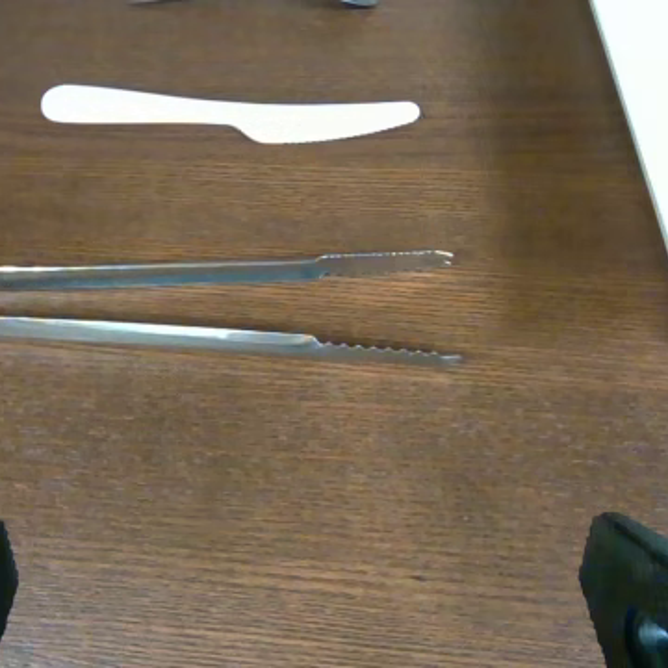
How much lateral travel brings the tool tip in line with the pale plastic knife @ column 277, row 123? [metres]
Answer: 0.011 metres to the left
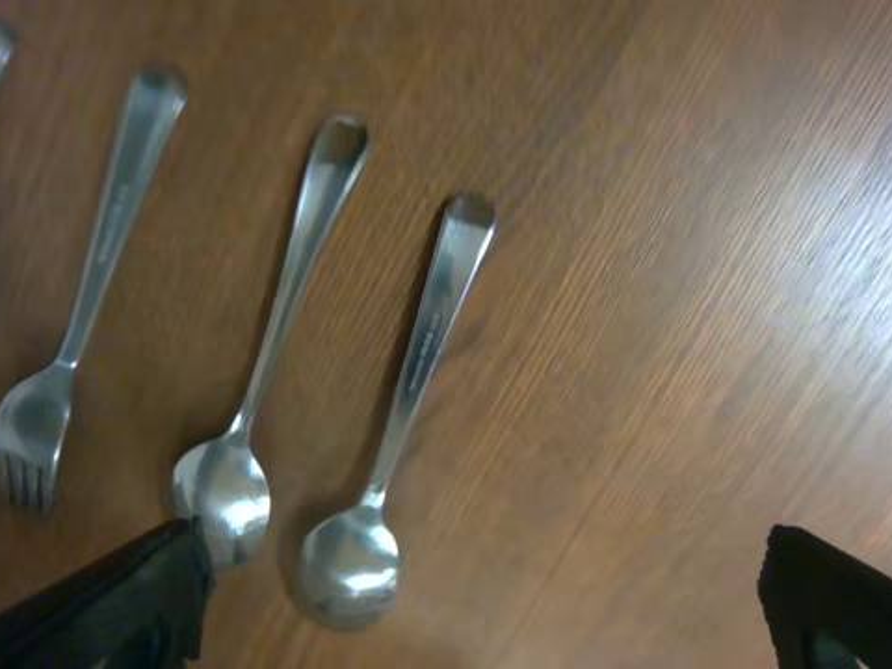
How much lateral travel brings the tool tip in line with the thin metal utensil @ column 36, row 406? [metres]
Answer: 0.178 metres to the left
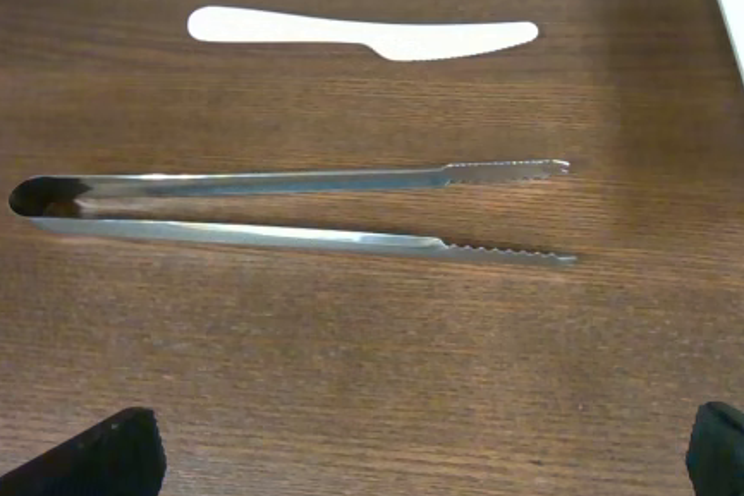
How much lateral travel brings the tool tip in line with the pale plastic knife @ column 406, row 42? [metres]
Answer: 0.011 metres to the left
